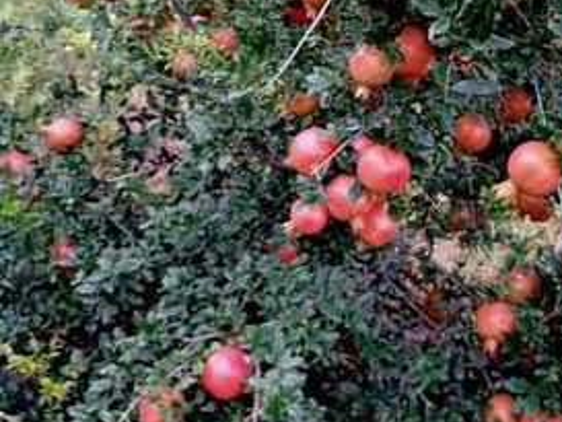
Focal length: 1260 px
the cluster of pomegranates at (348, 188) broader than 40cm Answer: nope
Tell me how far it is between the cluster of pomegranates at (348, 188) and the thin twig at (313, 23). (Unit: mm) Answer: Roughly 257mm in a straight line.
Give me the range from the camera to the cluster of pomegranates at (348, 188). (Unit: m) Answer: 1.723m or so.
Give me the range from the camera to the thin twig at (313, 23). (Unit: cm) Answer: It's roughly 159.8cm from the lens.
